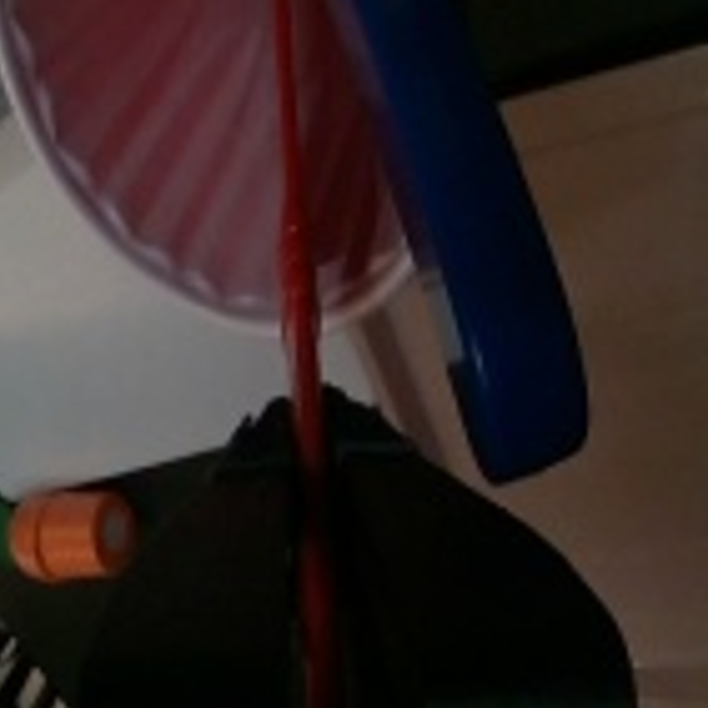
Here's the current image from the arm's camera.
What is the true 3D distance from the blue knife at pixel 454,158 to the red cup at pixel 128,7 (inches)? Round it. 5 in
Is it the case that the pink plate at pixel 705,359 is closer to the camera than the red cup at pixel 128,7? no
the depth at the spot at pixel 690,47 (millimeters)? 218 mm
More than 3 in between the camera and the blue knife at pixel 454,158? yes
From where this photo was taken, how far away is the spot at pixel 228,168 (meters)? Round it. 0.20 m
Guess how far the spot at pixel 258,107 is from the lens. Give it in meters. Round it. 0.20 m
